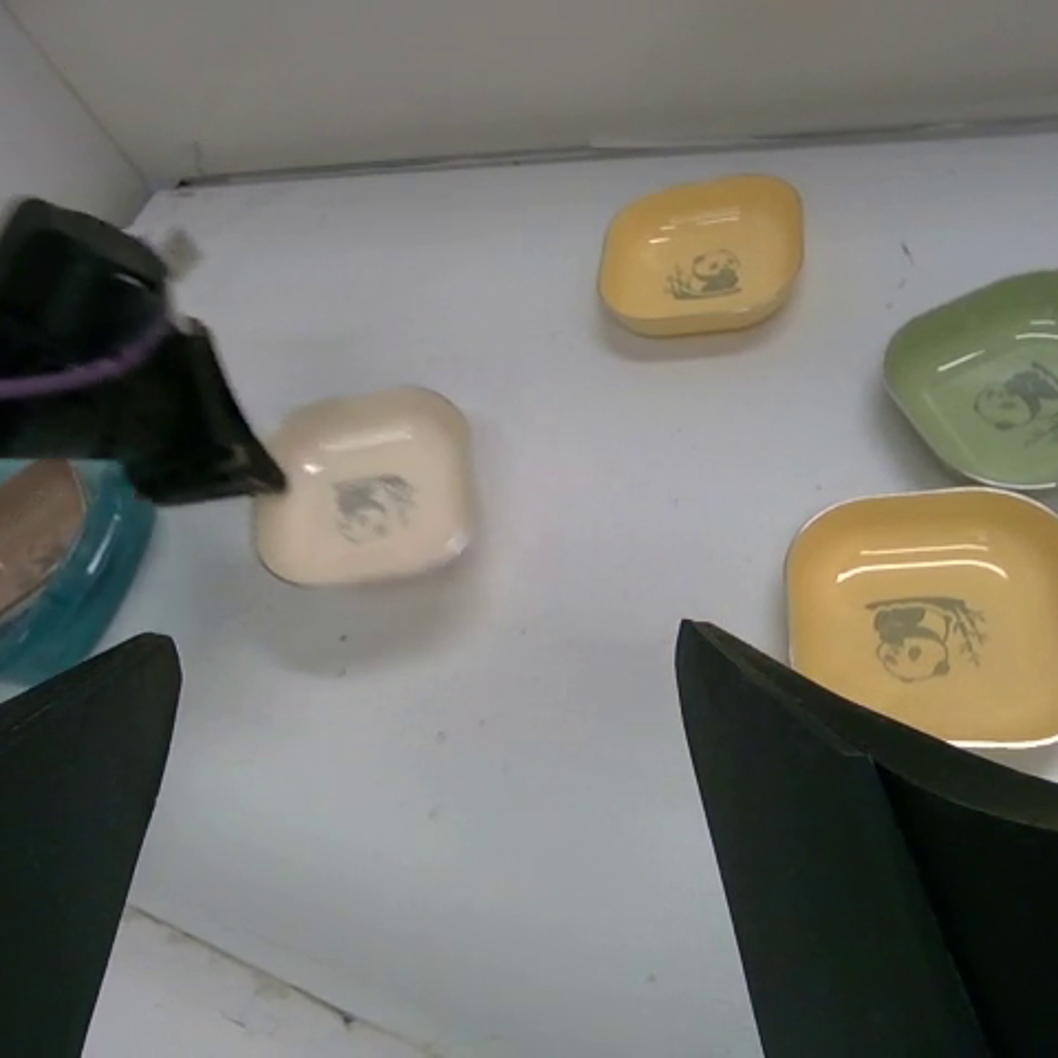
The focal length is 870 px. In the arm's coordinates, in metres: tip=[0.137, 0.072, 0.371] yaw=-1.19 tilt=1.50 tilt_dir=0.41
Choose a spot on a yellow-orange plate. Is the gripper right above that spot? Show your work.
Yellow-orange plate: at (944, 607)
Going straight down, the gripper lands at: (703, 973)
Error right in the image ≈ 0.158 m
Error up in the image ≈ 0.167 m
Image right, in the arm's axes = (cos(yaw), sin(yaw)) = (cos(-1.19), sin(-1.19)) = (0.372, -0.928)
Image up, in the arm's axes = (-sin(yaw), cos(yaw)) = (0.928, 0.372)
Move = error right × image right + error up × image up = 0.158 × (0.372, -0.928) + 0.167 × (0.928, 0.372) = (0.214, -0.084) m
Goal = tip + move = (0.137, 0.072) + (0.214, -0.084) = (0.351, -0.012) m
Length of the move = √(0.214² + (-0.084)²) = 0.230 m
Lined up (within 0.02 m)? 0.230 ≥ 0.02, so no
